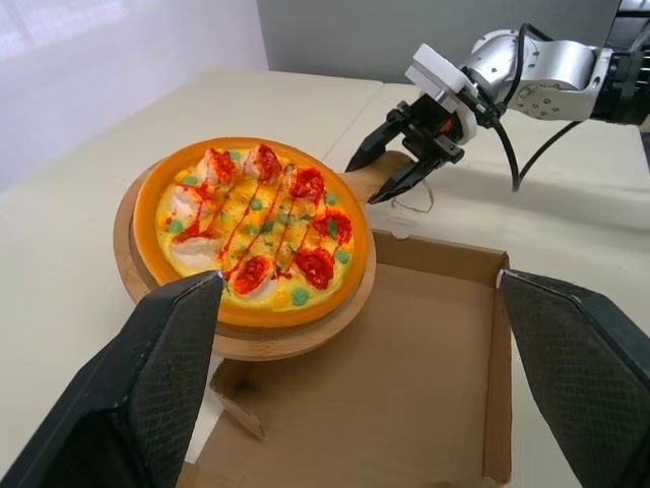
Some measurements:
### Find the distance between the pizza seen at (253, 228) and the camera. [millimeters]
286 millimetres

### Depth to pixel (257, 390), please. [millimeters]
304 millimetres

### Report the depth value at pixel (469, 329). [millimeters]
329 millimetres

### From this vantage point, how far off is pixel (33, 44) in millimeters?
629 millimetres

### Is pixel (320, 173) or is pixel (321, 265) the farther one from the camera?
pixel (320, 173)

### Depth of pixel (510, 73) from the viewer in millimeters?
353 millimetres

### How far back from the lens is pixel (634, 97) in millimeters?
328 millimetres

